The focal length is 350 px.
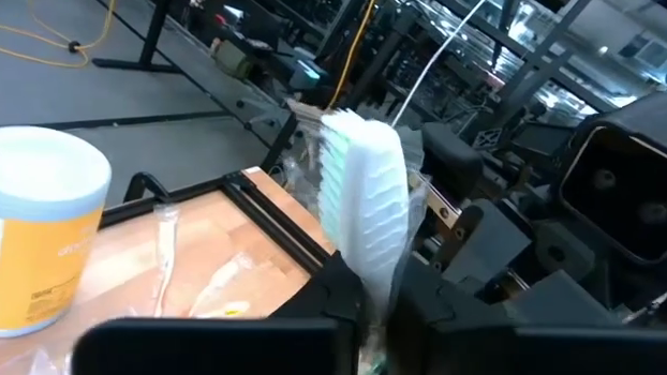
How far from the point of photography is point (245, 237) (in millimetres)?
704

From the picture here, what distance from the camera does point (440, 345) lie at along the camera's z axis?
0.177 feet

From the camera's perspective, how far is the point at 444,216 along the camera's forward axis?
188mm

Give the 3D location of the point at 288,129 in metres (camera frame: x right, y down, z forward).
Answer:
(-0.308, -0.405, 2.415)

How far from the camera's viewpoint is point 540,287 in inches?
5.20

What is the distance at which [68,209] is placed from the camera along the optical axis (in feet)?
1.012

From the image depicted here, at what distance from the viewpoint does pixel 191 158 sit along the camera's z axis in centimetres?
229.2

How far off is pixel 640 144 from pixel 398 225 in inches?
4.30

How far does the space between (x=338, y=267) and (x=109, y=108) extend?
2631 mm

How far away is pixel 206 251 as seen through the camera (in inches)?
24.43

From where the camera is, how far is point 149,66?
9.426ft

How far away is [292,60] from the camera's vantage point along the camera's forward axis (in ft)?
7.263

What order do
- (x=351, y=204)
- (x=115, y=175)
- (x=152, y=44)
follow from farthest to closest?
(x=152, y=44) → (x=115, y=175) → (x=351, y=204)

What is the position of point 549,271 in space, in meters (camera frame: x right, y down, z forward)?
(0.096, 0.037, 0.152)

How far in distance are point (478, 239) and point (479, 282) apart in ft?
0.061

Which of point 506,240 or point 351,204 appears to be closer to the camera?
point 351,204

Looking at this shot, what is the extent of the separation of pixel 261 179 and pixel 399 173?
32.94 inches

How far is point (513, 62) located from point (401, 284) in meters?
3.531

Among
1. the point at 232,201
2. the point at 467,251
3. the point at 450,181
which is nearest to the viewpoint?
the point at 467,251

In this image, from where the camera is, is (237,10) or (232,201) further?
(237,10)

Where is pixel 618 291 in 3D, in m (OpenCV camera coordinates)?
(0.123, 0.045, 0.148)

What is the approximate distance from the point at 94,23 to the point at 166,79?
827 millimetres

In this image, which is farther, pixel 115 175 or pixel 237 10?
pixel 237 10
